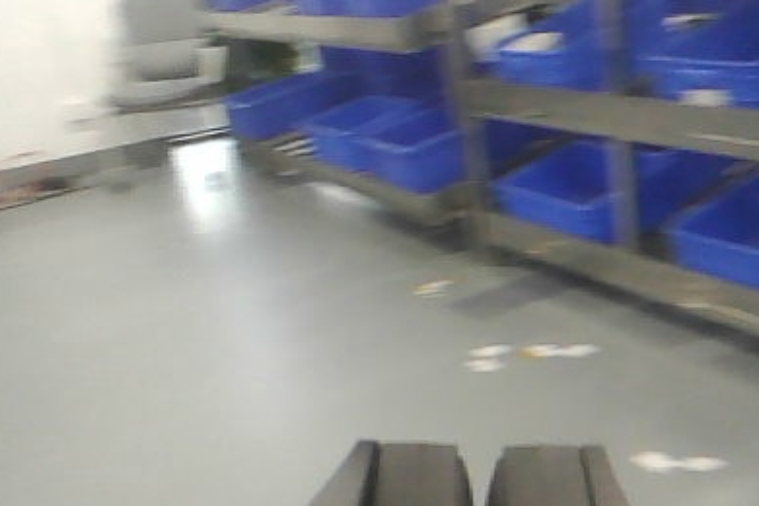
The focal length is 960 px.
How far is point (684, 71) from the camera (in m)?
1.99
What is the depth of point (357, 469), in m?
0.11
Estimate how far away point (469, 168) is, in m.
2.74
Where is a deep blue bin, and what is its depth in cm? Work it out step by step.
Location: (341, 131)
Opposite edges: (317, 155), (416, 105)
Apparent span = sqrt((416 - 317)^2 + (155 - 105)^2) = 111 px
True span ≈ 37.8 cm
Distance from the camera = focal length * true span / apparent span = 960 * 37.8 / 111 = 326.9 cm
